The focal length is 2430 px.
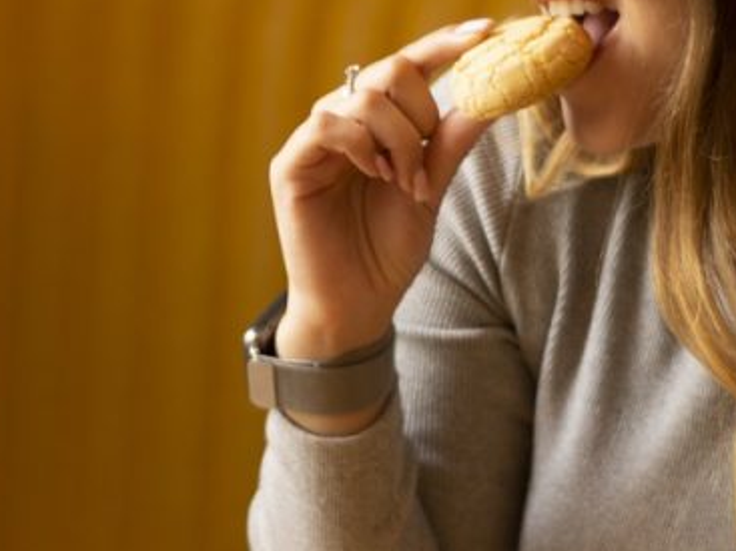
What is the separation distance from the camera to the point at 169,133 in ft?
8.10

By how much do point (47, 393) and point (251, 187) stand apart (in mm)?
323

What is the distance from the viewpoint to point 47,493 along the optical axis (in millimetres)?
2543

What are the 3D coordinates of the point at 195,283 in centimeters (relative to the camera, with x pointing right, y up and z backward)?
(-18, -1, -246)

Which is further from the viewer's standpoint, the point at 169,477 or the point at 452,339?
the point at 169,477

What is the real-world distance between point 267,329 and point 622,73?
0.94 feet

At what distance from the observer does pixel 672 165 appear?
5.17ft

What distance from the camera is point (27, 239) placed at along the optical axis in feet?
8.33

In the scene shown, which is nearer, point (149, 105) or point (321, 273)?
point (321, 273)

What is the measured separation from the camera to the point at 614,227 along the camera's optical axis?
1.69 metres

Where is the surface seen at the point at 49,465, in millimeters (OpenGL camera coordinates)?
(-334, -200, -2540)

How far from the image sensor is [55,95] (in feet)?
8.26

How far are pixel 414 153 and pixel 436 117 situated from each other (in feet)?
0.11

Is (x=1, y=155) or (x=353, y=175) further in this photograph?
(x=1, y=155)

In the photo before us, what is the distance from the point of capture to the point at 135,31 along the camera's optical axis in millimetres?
2478

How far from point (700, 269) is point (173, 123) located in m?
1.01

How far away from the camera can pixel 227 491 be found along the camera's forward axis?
2.46 metres

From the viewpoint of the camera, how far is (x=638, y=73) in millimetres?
1581

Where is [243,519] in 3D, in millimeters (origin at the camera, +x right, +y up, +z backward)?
(-126, -247, -2459)

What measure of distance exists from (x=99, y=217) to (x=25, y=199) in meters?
0.09

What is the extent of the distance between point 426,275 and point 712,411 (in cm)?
23
